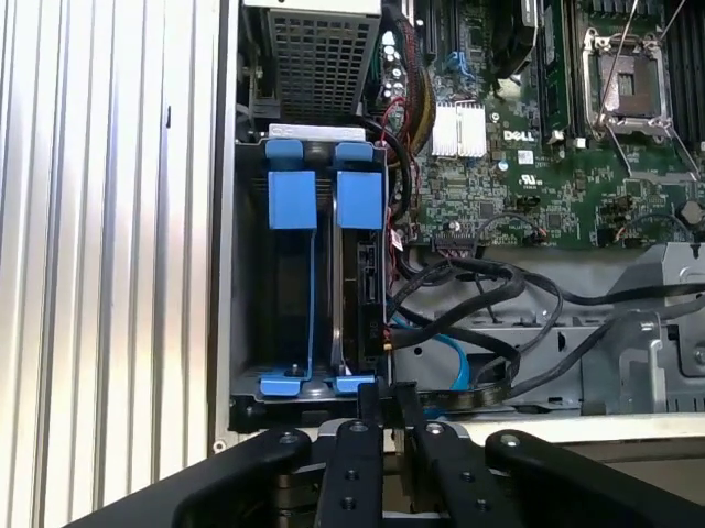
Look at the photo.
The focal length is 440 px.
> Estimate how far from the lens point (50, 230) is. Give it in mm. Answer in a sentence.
Measured from the camera, point (50, 230) is 318 mm away.
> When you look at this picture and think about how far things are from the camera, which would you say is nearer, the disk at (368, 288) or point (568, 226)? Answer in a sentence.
Between point (568, 226) and the disk at (368, 288), the nearer to the camera turns out to be the disk at (368, 288).
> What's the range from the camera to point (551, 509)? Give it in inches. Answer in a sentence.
Point (551, 509) lies at roughly 3.6 in from the camera.
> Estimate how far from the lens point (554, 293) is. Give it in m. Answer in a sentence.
From where the picture was taken, point (554, 293) is about 0.352 m away.
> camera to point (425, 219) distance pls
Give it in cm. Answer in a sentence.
The estimated depth of point (425, 219) from the camera is 34.3 cm.
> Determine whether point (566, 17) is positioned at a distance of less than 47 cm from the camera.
Yep.
